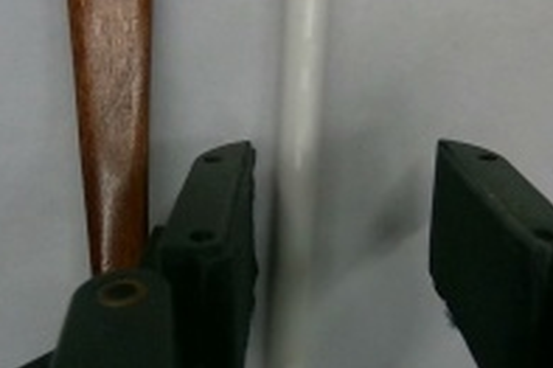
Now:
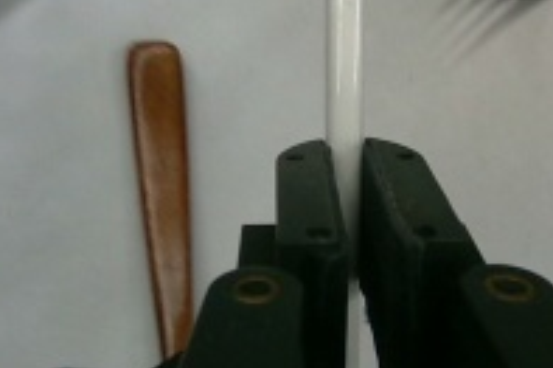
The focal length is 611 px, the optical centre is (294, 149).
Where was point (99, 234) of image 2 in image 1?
[1, 40]
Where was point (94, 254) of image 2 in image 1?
out of view
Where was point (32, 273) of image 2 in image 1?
out of view
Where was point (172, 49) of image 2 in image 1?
out of view
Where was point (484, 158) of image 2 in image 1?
out of view
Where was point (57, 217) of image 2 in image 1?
out of view
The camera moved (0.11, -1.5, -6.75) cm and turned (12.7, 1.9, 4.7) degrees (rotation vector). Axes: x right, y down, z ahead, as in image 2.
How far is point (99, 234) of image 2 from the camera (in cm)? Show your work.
In image 1: (1, 40)
Lens distortion: small
Corrected for the turn = (1, 40) rotated by (-12.7, -1.9, -4.7) degrees = (-24, 201)
Parallax in x = -24 − 99 = -123 px
Pixels from centre = -24 − 294 = -318 px
Depth = (focal length × move right − pixels from centre × move ahead) / parallax = (611 × 0.11 − (-318) × (-6.75)) / (-123) = (67.21 − 2146.5) / (-123) = -2079.29 / (-123) = 16.9 cm
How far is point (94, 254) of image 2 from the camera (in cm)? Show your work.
In image 1: out of view, so can't triangulate
Estimated depth ≈ 16.6 cm
